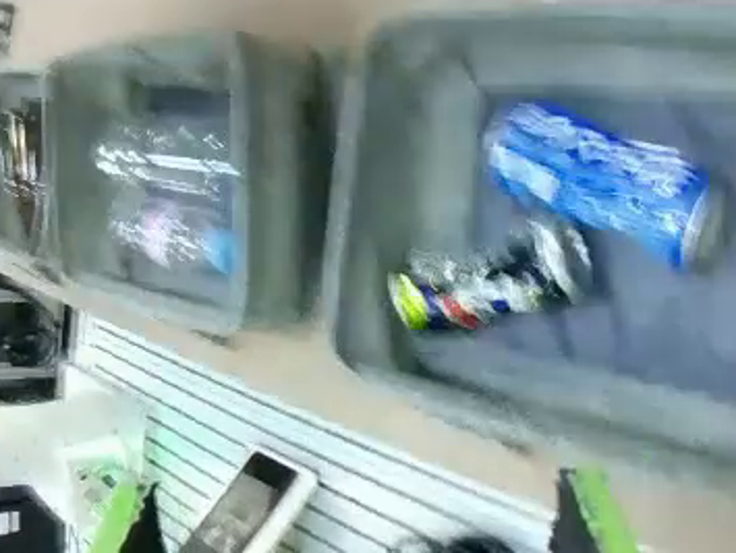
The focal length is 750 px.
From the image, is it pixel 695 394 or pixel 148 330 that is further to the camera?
pixel 148 330

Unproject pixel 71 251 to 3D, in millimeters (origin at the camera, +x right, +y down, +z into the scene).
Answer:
(-292, -25, 695)

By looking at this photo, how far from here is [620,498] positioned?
0.418 meters

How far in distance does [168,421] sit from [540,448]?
0.617 metres

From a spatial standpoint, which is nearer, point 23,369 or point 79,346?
point 79,346

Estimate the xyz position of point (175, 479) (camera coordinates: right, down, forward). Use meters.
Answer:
(-0.252, 0.267, 0.931)

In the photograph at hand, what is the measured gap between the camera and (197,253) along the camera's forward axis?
614 millimetres

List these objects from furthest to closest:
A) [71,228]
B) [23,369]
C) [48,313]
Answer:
[48,313] → [23,369] → [71,228]

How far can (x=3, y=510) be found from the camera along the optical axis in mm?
2041

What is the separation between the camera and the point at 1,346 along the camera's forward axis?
7.773ft

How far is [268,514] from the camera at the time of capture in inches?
29.40

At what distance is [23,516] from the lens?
6.788 feet

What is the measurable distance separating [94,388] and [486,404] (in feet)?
2.658

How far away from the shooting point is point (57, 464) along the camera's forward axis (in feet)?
3.075

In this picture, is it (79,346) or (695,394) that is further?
(79,346)

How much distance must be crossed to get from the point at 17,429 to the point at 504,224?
2.467ft

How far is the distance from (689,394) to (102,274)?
0.556 meters

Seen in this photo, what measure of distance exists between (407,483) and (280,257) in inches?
11.18

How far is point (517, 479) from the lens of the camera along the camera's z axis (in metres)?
0.466

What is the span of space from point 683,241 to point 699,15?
0.367 ft

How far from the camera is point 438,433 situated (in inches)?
20.06

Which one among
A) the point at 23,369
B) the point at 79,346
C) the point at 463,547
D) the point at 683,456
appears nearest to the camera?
the point at 683,456

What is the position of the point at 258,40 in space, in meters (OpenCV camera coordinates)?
(-0.076, -0.165, 0.498)
